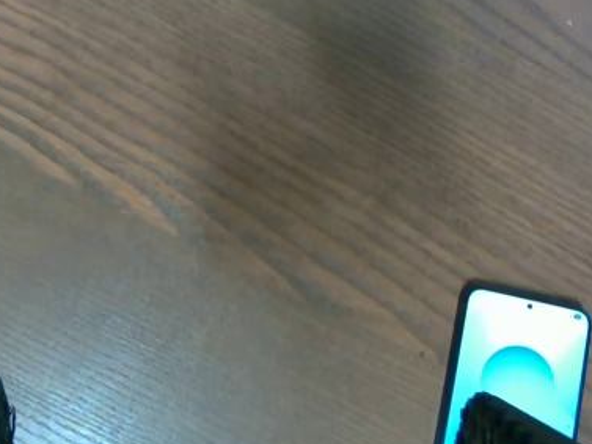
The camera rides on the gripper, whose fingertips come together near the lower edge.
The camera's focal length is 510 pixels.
How far is the phone from the end of the gripper fingers, in centimeters? Return JSON.
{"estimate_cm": 25.0}
